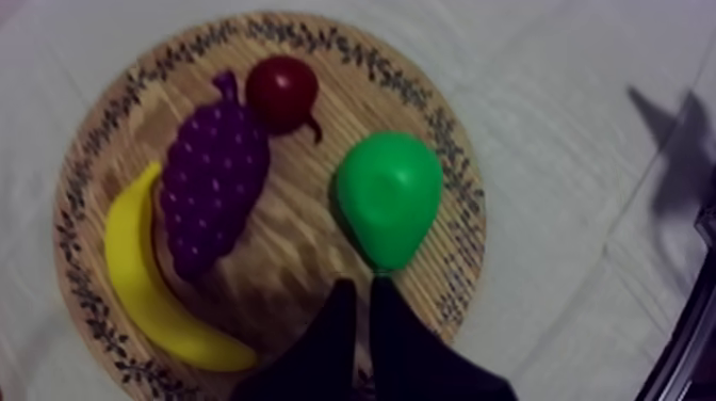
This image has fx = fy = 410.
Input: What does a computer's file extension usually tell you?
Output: The type of file
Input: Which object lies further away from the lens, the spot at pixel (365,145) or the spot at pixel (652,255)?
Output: The farther one is the spot at pixel (652,255).
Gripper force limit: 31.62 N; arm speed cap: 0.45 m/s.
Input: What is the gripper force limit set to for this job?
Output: The gripper force limit is 31.62 N.
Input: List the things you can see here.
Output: There is a yellow banana, a purple bunch of grapes, a small dark red fruit, a green pear-shaped fruit, a round wooden board and dark gripper fingers.
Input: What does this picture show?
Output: A robot or hand-held gripper reaches over a round wooden board with toy fruit on it, set on a pale surface.
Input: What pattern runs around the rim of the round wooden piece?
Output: A dark leafy vine pattern
